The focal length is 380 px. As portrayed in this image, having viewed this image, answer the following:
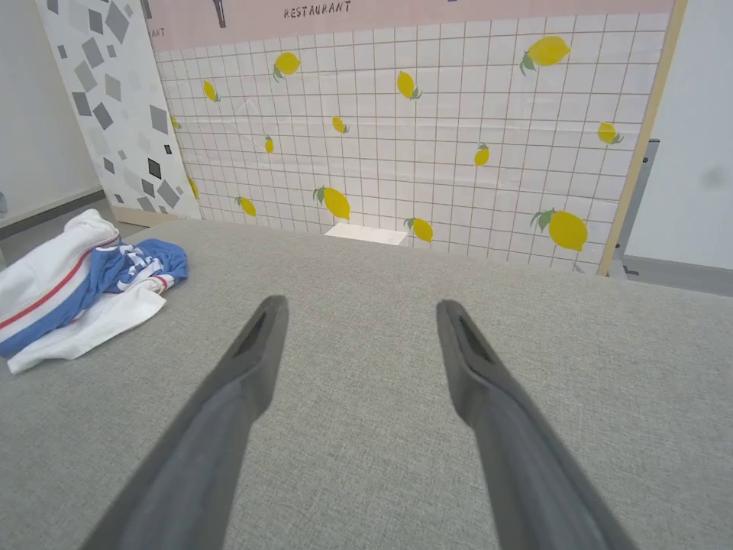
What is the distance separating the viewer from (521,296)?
37.2cm

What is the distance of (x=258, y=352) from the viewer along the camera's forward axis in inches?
3.54

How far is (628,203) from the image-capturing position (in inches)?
30.77

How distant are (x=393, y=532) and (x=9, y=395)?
32.8 centimetres

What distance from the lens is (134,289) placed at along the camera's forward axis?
36.5 cm

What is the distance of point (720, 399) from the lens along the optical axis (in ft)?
0.847

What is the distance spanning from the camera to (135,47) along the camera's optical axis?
42.16 inches

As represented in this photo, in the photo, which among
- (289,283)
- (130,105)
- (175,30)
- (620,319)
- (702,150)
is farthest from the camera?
(130,105)

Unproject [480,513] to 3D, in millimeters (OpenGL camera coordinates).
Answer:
(61, -127, -202)

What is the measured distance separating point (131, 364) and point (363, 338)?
19.7 centimetres

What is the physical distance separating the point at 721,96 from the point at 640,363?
85.4 cm

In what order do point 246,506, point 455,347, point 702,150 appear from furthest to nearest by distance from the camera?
point 702,150 > point 246,506 > point 455,347

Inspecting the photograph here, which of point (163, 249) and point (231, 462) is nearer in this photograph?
point (231, 462)

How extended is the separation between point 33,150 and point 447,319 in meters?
2.147

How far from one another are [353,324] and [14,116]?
196.6 centimetres

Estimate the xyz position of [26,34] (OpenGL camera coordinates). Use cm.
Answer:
(-138.3, 98.0, -139.3)

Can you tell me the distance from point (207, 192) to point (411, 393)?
1192 millimetres

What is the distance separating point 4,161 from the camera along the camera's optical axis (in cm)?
146.4

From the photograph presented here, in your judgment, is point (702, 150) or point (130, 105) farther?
point (130, 105)

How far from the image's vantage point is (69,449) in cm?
24.7

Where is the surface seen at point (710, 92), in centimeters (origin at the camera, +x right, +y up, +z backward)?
(72.2, 38.4, -78.9)

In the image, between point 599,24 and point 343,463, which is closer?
point 343,463

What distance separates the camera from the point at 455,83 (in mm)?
800
